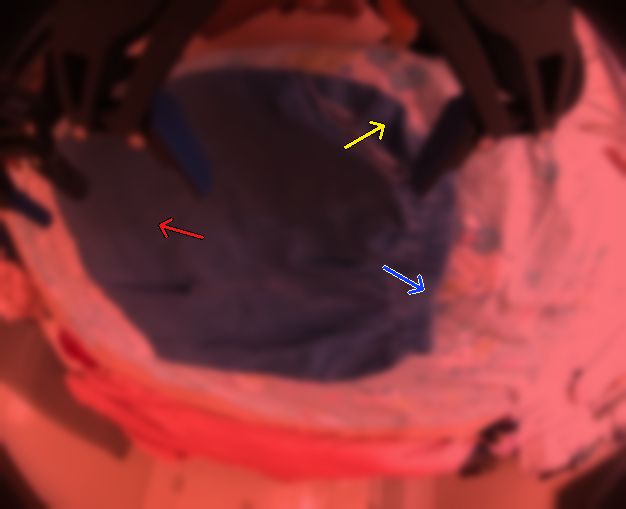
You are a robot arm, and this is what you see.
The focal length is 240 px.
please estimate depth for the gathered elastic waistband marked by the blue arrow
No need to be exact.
7 inches.
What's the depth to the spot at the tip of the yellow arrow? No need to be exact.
5 inches.
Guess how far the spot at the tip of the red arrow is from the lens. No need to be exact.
7 inches.
